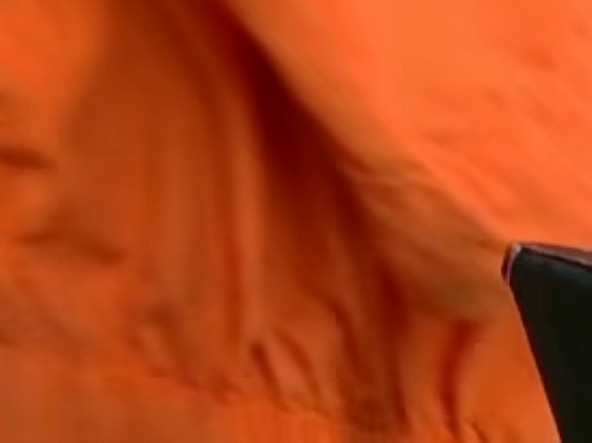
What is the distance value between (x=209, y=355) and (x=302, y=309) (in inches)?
0.65

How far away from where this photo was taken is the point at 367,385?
0.14 m

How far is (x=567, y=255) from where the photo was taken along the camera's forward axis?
9.8 centimetres

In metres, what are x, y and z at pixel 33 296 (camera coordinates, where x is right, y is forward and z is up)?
(-0.036, 0.114, -0.010)

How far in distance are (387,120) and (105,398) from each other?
0.176 ft

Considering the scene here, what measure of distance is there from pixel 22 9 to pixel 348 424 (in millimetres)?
79

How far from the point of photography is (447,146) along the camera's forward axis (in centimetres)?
10.9

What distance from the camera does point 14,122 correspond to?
0.11m

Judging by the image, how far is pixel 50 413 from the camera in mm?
113

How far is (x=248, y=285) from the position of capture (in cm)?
12.6

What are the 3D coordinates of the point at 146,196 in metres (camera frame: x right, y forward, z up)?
(-0.022, 0.122, 0.004)

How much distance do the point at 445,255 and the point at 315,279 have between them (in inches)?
1.06

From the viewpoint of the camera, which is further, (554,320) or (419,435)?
(419,435)

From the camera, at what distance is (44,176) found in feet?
0.38

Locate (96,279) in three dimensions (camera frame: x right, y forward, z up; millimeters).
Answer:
(-28, 119, -8)

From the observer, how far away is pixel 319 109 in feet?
0.34

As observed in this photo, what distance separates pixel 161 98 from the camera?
12.3cm

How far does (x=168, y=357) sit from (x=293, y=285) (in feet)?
0.07
